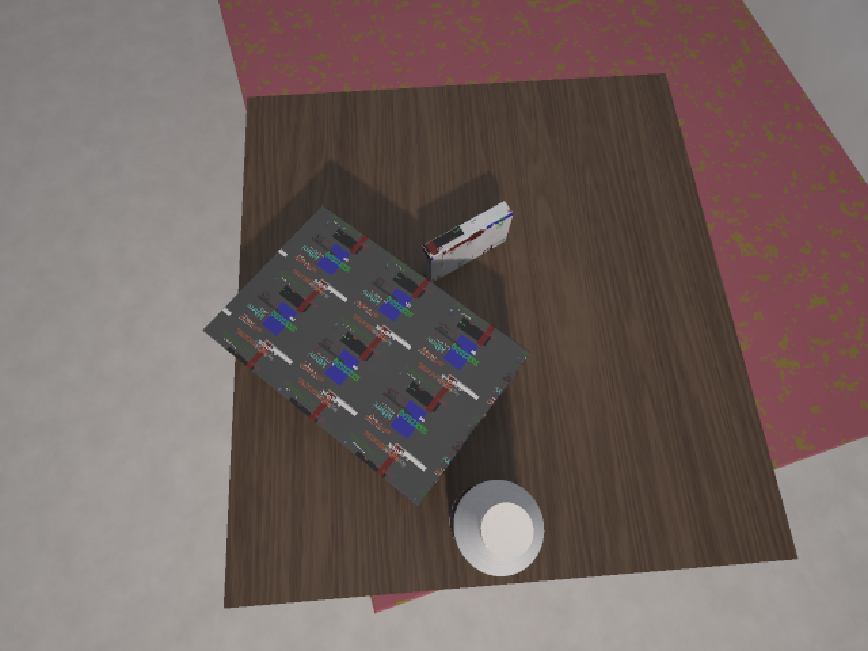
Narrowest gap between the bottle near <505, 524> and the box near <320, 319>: 2.0 cm
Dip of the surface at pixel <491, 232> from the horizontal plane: 89 degrees
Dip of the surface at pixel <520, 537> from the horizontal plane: 0 degrees
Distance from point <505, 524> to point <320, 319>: 19.2 cm
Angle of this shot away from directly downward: 19 degrees
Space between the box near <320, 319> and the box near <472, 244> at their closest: 2.5 cm
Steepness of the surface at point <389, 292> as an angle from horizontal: 0 degrees
